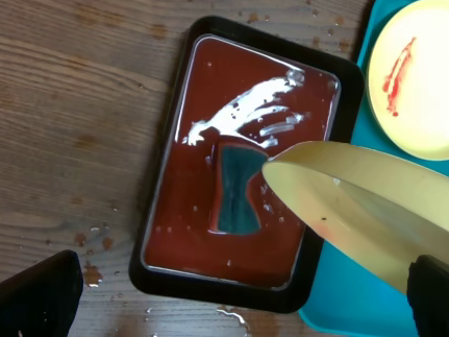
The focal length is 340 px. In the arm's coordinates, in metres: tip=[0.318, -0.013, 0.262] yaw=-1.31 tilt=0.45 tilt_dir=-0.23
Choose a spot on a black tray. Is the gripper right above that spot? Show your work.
Black tray: at (155, 283)
Going straight down, the gripper lands at: (189, 166)
Gap right in the image ≈ -0.035 m
Gap up in the image ≈ -0.119 m
Image right, in the arm's axes = (cos(yaw), sin(yaw)) = (cos(-1.31), sin(-1.31)) = (0.258, -0.966)
Image up, in the arm's axes = (-sin(yaw), cos(yaw)) = (0.966, 0.258)
Move = gap right · image right + gap up · image up = -0.035 · (0.258, -0.966) + (-0.119) · (0.966, 0.258) = (-0.124, 0.003) m
New position = tip + move = (0.318, -0.013) + (-0.124, 0.003) = (0.194, -0.010) m
Length of the move = √((-0.124)² + 0.003²) = 0.124 m
Lined up (within 0.02 m)? 0.124 ≥ 0.02, so no
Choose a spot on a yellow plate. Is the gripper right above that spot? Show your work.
Yellow plate: at (438, 70)
Going straight down, the gripper lands at: (189, 166)
Gap right in the image ≈ 0.298 m
Gap up in the image ≈ 0.114 m
Image right, in the arm's axes = (cos(yaw), sin(yaw)) = (cos(-1.31), sin(-1.31)) = (0.258, -0.966)
Image up, in the arm's axes = (-sin(yaw), cos(yaw)) = (0.966, 0.258)
Move = gap right · image right + gap up · image up = 0.298 · (0.258, -0.966) + 0.114 · (0.966, 0.258) = (0.187, -0.258) m
New position = tip + move = (0.318, -0.013) + (0.187, -0.258) = (0.505, -0.271) m
Length of the move = √(0.187² + (-0.258)²) = 0.319 m
Lined up (within 0.02 m)? 0.319 ≥ 0.02, so no
